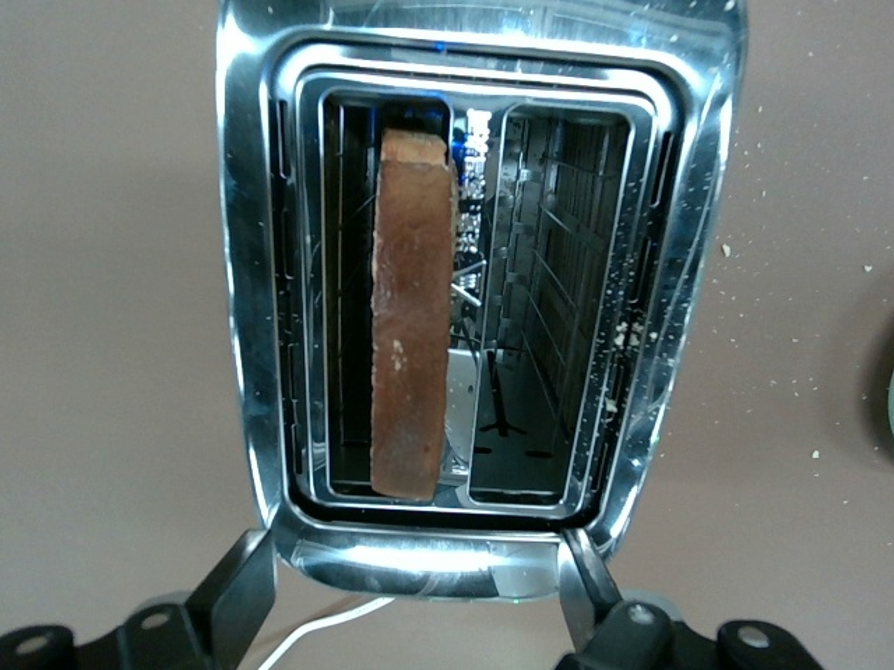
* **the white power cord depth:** 18.6 inches.
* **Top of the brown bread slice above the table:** 9.0 inches.
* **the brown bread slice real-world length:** 4.1 inches.
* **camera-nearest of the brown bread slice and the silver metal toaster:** The brown bread slice.
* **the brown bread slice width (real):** 0.7 inches.
